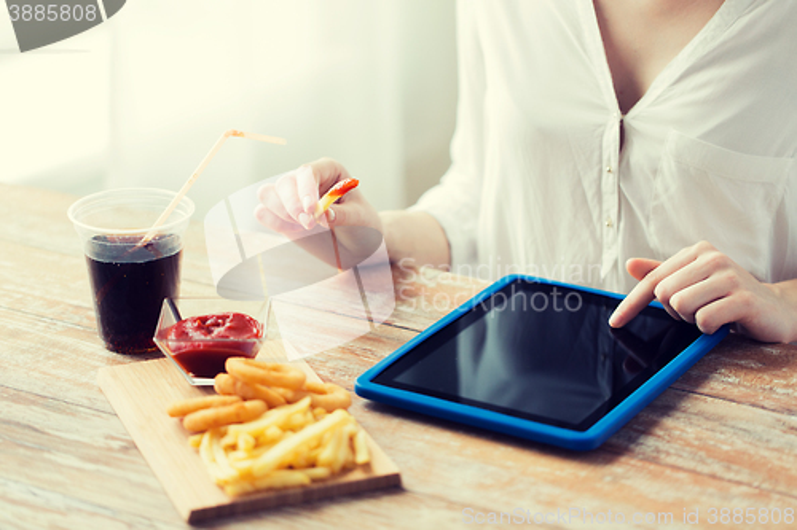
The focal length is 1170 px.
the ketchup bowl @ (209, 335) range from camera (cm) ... 83
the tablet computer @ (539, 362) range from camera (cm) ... 84
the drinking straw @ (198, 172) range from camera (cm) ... 85
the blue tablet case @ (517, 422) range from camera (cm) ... 76
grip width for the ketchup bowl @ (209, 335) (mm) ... 78
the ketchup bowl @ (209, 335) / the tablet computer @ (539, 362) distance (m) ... 0.24
